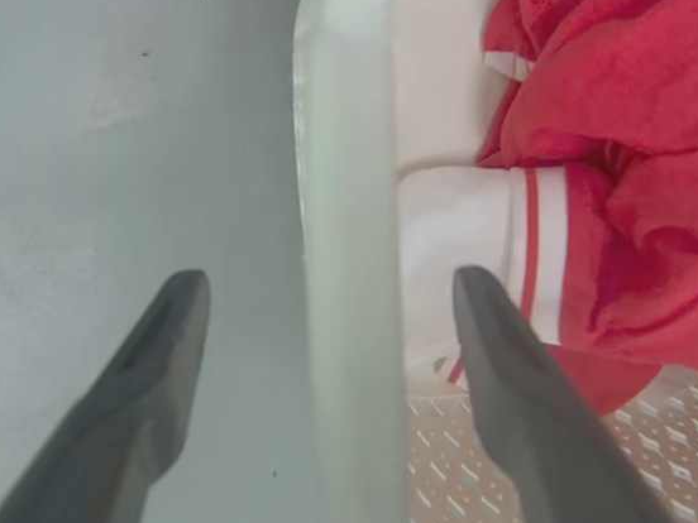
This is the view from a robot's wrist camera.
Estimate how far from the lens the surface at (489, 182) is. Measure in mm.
It's roughly 224 mm from the lens.
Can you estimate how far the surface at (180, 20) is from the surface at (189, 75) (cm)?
Approximately 2.0 cm.
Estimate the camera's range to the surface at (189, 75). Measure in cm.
23.1 cm or so.
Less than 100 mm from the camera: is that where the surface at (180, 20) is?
no
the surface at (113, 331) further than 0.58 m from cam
no
